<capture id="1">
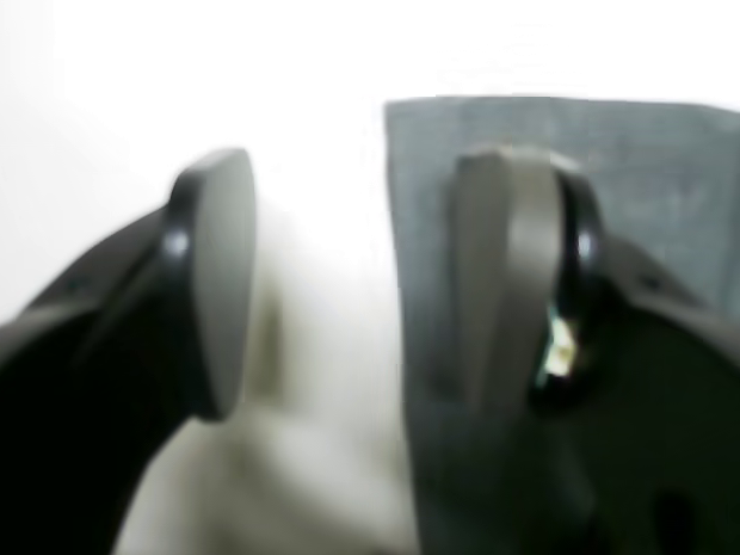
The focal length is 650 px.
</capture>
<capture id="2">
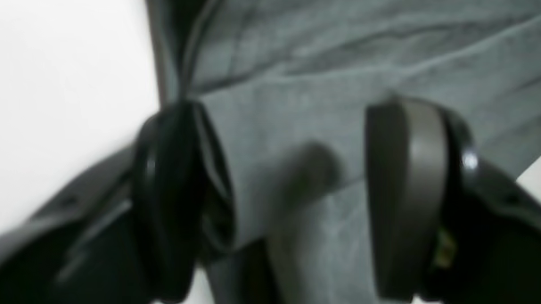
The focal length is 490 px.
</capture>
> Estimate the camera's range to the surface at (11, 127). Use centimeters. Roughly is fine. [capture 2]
11cm
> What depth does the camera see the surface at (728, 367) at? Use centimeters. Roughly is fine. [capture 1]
7cm
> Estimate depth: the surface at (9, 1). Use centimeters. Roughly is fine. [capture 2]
11cm
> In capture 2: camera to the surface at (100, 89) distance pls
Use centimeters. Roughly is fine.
12cm
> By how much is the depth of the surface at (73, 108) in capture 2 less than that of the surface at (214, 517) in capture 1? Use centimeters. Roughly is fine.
8cm
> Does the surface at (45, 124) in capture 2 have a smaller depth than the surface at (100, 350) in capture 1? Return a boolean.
False
